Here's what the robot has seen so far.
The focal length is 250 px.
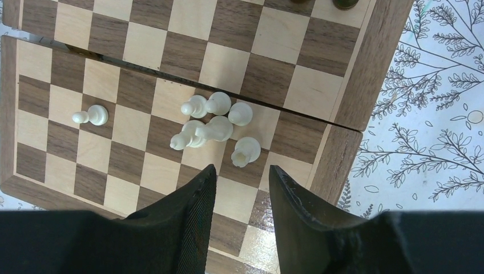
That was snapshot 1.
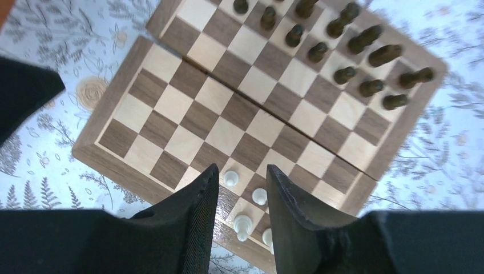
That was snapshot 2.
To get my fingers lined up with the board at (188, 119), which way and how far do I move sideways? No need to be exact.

left by 6 cm

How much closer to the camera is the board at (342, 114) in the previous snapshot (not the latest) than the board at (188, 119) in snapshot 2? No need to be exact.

9 cm

